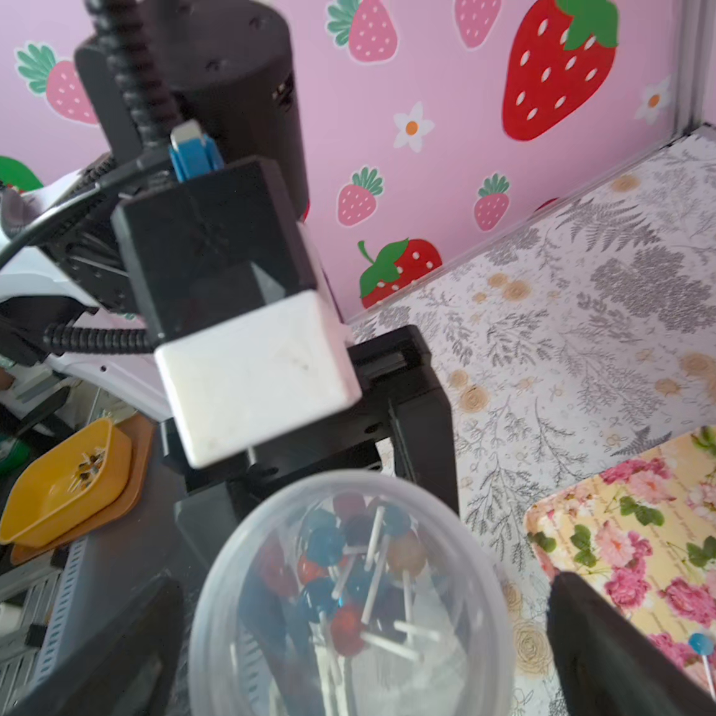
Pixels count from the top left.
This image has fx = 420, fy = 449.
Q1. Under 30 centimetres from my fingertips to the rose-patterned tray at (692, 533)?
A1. no

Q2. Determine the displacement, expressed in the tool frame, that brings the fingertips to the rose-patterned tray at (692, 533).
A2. 29.4 centimetres to the right / 20.4 centimetres down / 21.0 centimetres forward

